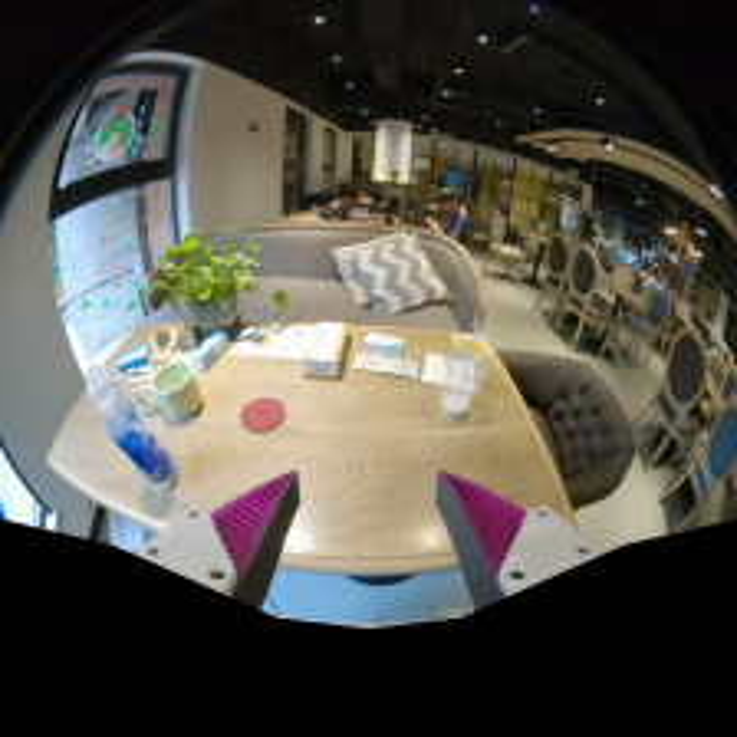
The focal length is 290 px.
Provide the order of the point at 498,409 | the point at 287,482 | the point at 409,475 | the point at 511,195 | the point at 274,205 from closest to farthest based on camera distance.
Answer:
the point at 287,482, the point at 409,475, the point at 498,409, the point at 274,205, the point at 511,195

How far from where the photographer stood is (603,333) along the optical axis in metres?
2.465

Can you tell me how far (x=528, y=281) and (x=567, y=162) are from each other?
364.8cm

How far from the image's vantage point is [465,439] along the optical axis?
51.2cm

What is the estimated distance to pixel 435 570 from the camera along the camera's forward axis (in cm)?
31.9

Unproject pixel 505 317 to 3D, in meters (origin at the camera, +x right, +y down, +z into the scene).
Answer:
(1.367, -0.502, 2.667)

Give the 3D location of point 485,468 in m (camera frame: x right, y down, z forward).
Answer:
(0.203, 0.180, 0.457)

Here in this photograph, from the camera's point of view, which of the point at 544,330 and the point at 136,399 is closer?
the point at 136,399

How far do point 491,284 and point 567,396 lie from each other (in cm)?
298.1

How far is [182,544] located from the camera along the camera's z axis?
66 mm

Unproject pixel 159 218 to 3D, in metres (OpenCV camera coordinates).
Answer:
(-1.431, -1.006, 1.333)

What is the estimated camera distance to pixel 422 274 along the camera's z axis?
1.387 metres

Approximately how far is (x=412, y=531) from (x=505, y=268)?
470.4 centimetres

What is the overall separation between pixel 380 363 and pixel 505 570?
0.618m

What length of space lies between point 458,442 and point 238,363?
52.2 centimetres

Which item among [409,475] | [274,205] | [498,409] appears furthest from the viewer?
[274,205]

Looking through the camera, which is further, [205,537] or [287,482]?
[287,482]

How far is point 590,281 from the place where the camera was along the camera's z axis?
6.138 ft

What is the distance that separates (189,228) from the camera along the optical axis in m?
1.567

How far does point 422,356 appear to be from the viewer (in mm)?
718

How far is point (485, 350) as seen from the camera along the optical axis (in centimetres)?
76.9

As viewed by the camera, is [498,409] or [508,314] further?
[508,314]

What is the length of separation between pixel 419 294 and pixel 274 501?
136.4 centimetres
